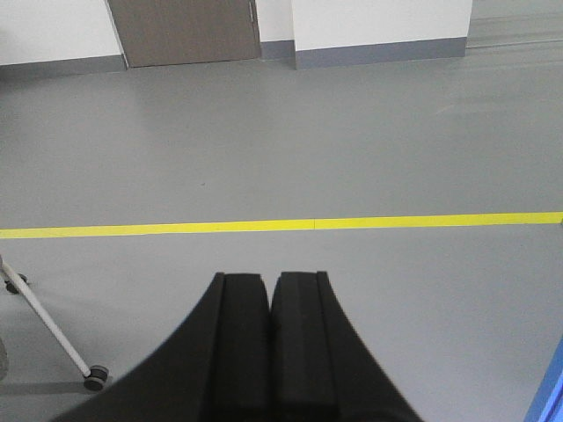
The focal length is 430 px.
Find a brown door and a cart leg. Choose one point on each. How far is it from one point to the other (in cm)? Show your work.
Brown door: at (186, 31), depth ≈ 285.3 cm
Cart leg: at (49, 325), depth ≈ 99.8 cm
Offset in the image plane ≈ 135.4 cm
Depth offset = 285.3 - 99.8 = 185.5 cm
Distance = √(offset in the image plane² + depth offset²) = √(135.4² + 185.5²) = 229.7 cm
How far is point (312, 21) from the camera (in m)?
2.504
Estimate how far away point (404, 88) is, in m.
2.266
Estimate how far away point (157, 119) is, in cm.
234.9
